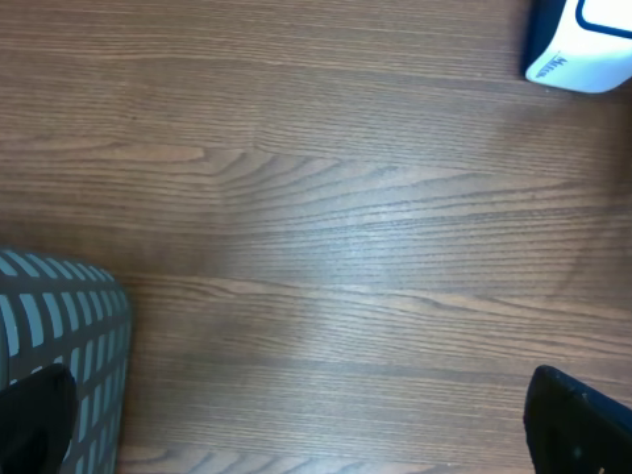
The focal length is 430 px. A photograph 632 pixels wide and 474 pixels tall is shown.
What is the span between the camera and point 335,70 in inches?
16.47

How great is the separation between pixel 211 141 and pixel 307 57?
0.12 meters

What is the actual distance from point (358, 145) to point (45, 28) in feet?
1.04

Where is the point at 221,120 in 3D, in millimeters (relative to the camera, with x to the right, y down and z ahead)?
(-90, -111, 404)

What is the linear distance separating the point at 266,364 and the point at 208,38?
316mm

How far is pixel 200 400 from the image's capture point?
1.295ft

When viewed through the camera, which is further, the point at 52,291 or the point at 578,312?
the point at 578,312

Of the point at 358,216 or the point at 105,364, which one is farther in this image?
the point at 358,216

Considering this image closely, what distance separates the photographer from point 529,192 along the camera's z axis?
43.9cm

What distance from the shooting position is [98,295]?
0.28m

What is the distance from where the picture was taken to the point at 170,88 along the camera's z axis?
1.308ft

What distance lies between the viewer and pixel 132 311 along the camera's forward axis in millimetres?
368

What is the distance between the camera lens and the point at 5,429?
7.2 cm

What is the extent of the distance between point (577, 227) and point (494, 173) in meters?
0.10

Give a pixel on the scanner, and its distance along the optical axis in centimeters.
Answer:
[597, 38], 37.6 centimeters

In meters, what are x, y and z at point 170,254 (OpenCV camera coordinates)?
(-0.137, 0.017, 0.395)

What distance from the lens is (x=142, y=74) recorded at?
39.6 centimetres

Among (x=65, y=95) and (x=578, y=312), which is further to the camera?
(x=578, y=312)
